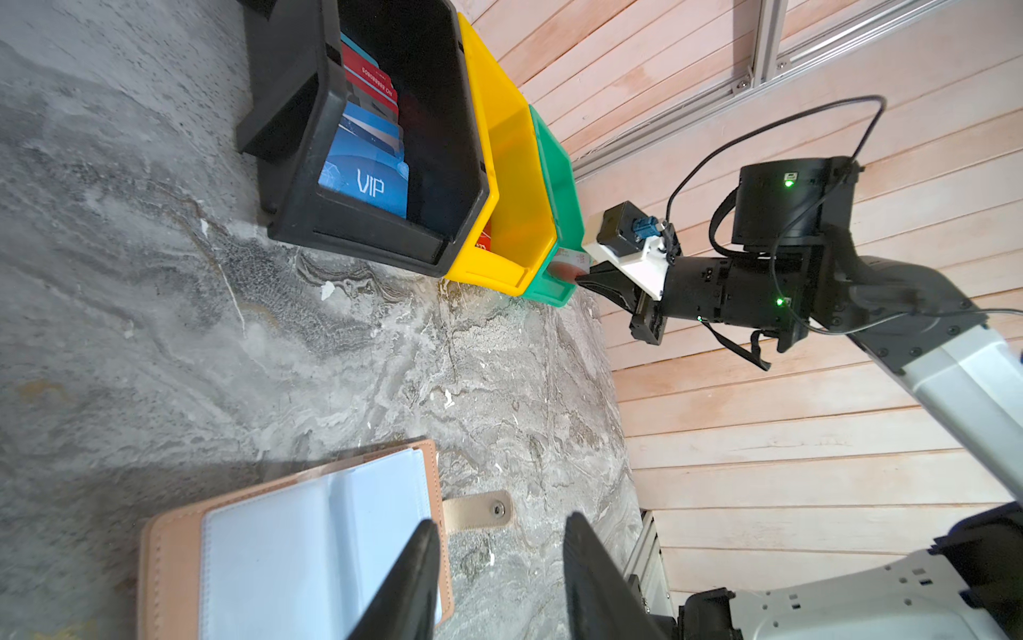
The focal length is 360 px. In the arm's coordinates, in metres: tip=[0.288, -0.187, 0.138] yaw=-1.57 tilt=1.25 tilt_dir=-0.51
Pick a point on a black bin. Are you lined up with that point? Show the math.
Black bin: at (406, 32)
Where the gripper would land if it went straight down: (278, 542)
Offset right in the picture ≈ -0.016 m, ignoring height (the point only appears right of the landing spot because of the viewpoint)
Offset up in the picture ≈ 0.312 m
Picture right, in the arm's axes = (cos(yaw), sin(yaw)) = (cos(-1.57), sin(-1.57)) = (0.001, -1.000)
Picture up, in the arm's axes = (-sin(yaw), cos(yaw)) = (1.000, 0.001)
Move = offset right × picture right + offset up × picture up = -0.016 × (0.001, -1.000) + 0.312 × (1.000, 0.001) = (0.312, 0.016) m
New position = tip + move = (0.288, -0.187) + (0.312, 0.016) = (0.600, -0.171) m
Length of the move = √(0.312² + 0.016²) = 0.312 m
Lined up (within 0.02 m)? 0.312 ≥ 0.02, so no
